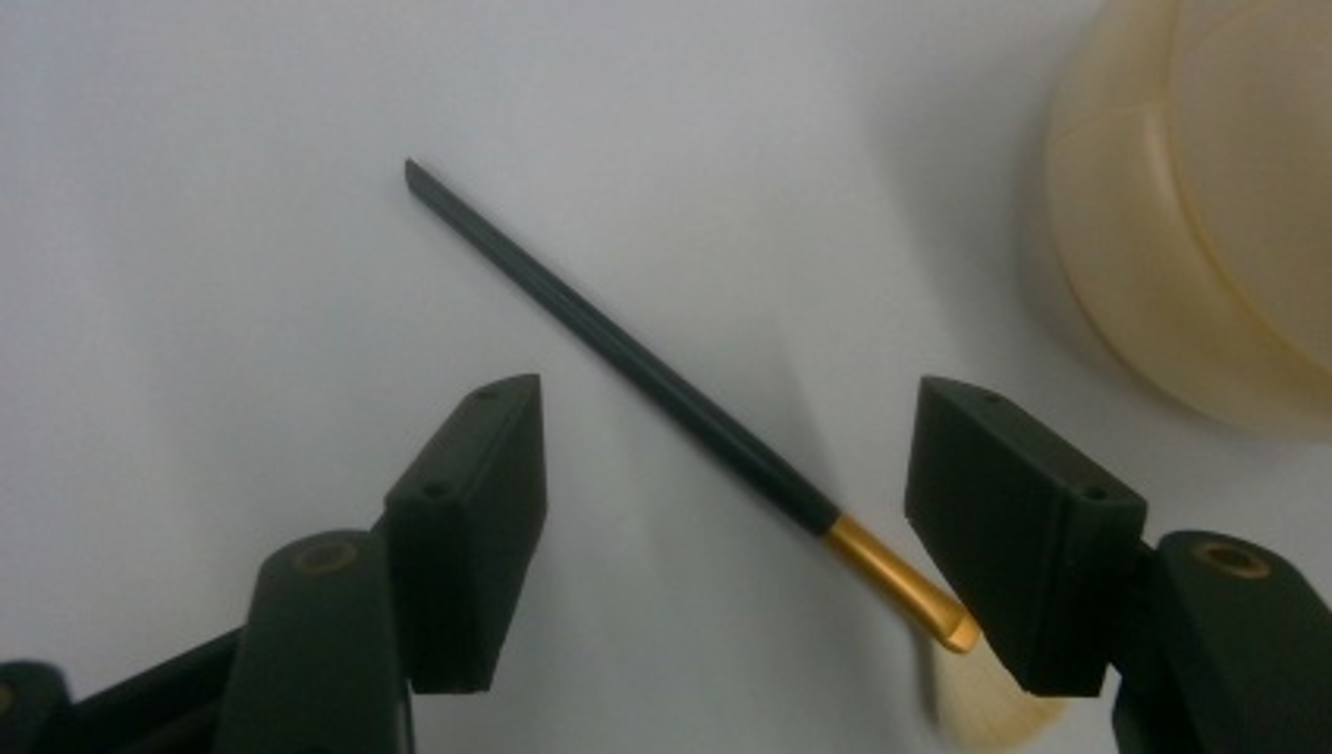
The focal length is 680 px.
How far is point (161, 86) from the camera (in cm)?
13.8
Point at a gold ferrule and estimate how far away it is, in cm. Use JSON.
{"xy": [874, 563], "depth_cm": 13.3}
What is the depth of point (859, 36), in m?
0.145
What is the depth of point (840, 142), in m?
0.143
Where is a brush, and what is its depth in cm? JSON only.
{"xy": [752, 460], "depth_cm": 13.4}
